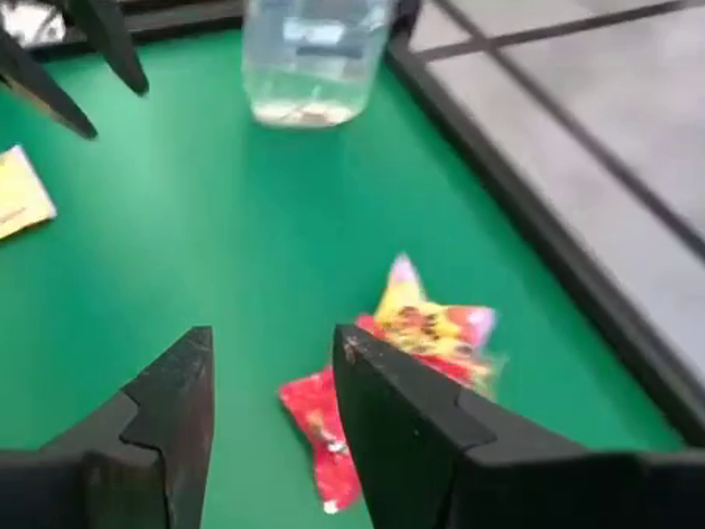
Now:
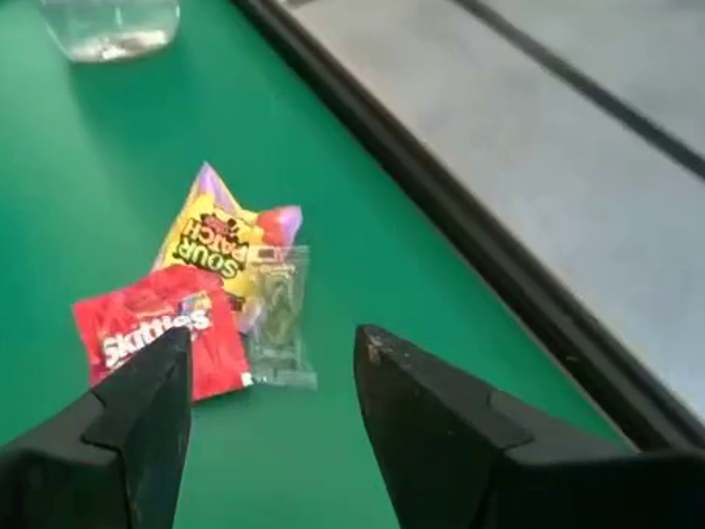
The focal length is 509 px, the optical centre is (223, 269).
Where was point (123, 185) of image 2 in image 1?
[309, 253]
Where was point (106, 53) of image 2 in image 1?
[288, 120]
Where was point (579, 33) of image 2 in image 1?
[647, 146]
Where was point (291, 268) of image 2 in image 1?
[488, 368]
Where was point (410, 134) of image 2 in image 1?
[588, 258]
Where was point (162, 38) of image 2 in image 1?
[344, 117]
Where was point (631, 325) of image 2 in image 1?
hidden
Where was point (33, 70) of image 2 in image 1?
[219, 123]
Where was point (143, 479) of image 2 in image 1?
on the gripper
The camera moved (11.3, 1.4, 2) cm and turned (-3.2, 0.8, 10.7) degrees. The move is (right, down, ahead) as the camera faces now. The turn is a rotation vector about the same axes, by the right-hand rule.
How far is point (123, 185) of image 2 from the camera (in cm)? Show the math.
In image 1: (309, 253)
Lens distortion: small
Corrected for the turn = (309, 253) rotated by (3.2, -0.8, -10.7) degrees = (295, 210)
Parallax in x = 295 − 123 = 172 px
Pixels from centre = 295 − 223 = 72 px
Depth = (focal length × move right − pixels from centre × move ahead) / parallax = (509 × 11.3 − 72 × 2) / 172 = (5751.7 − 144) / 172 = 5607.7 / 172 = 32.6 cm
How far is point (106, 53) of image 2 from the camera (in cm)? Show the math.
In image 1: (288, 120)
Lens distortion: small
Corrected for the turn = (288, 120) rotated by (3.2, -0.8, -10.7) degrees = (250, 80)
Parallax in x = 250 − 106 = 144 px
Pixels from centre = 250 − 223 = 27 px
Depth = (focal length × move right − pixels from centre × move ahead) / parallax = (509 × 11.3 − 27 × 2) / 144 = (5751.7 − 54) / 144 = 5697.7 / 144 = 39.6 cm
